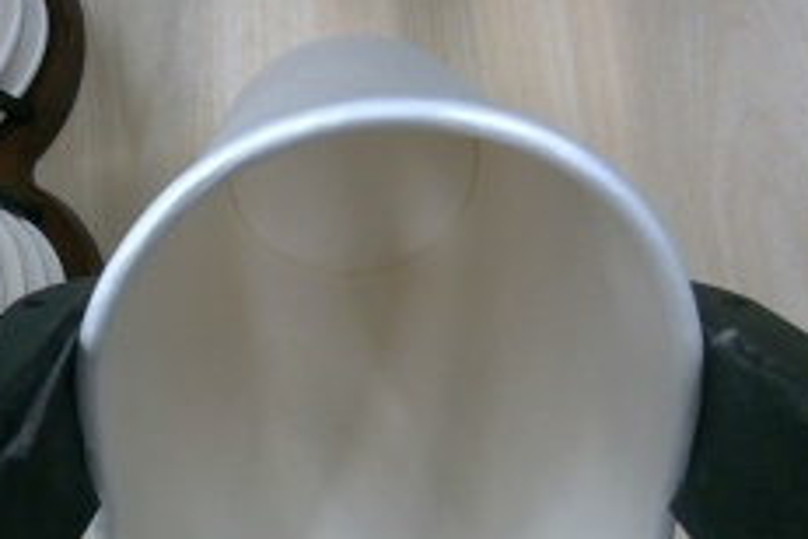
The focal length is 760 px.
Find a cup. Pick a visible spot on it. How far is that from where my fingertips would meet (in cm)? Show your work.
Where the fingertips would meet: pixel (376, 317), depth ~ 11.4 cm
Cup: pixel (390, 362), depth ~ 17.7 cm
Forward = object depth - fingertip depth = 17.7 - 11.4 = 6.3 cm
Right of the fingertips ~ 0.9 cm
Down from the fingertips ~ 1.5 cm
Total distance = sqrt(forward**2 + right**2 + down**2) = sqrt(6.3**2 + 0.9**2 + 1.5**2) = 6.5 cm
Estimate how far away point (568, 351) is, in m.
0.119
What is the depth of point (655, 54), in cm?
23.0
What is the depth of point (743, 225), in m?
0.217
